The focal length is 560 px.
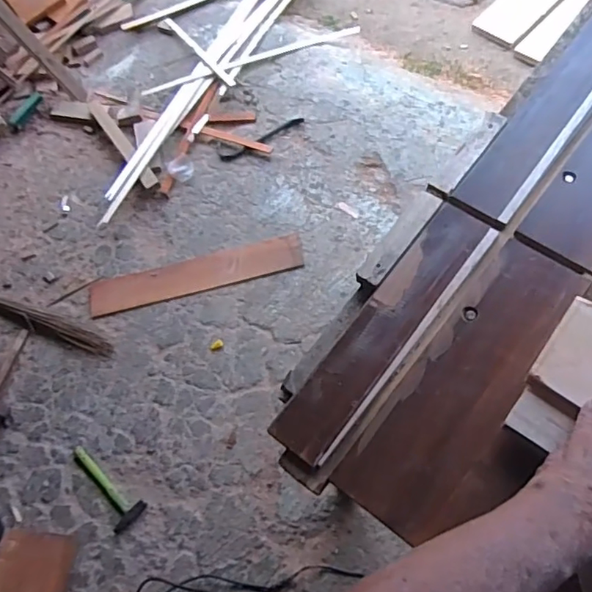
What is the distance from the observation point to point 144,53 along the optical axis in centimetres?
206.4

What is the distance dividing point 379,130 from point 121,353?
101.9cm

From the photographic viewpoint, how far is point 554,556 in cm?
35.6

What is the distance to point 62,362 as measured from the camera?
1554 mm

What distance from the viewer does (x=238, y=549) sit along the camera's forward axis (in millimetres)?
1291

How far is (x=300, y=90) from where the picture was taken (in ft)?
6.086

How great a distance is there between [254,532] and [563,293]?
3.219ft

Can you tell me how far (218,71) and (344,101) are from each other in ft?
1.478

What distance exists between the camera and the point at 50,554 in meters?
1.298

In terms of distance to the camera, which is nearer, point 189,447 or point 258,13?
point 189,447

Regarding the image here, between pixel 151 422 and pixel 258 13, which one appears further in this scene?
pixel 258 13

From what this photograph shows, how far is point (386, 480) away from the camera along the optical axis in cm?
53.3

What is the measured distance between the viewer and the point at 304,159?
172.8 centimetres

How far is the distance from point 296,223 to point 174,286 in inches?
15.48

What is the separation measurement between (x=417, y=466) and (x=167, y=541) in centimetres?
98.2

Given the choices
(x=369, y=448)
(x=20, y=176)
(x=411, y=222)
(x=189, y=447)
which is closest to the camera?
(x=369, y=448)

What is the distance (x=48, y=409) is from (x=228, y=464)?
505 mm

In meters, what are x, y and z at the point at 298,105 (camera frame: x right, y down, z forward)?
(0.009, -0.630, 1.831)

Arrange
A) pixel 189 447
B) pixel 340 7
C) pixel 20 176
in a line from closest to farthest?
pixel 189 447
pixel 20 176
pixel 340 7

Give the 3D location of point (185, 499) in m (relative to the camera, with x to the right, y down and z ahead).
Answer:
(-0.261, 0.487, 1.362)

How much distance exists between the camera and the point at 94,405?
1.504m

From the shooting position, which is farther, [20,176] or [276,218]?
[20,176]

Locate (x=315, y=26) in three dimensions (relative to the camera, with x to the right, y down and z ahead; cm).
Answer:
(7.6, -101.6, 207.8)
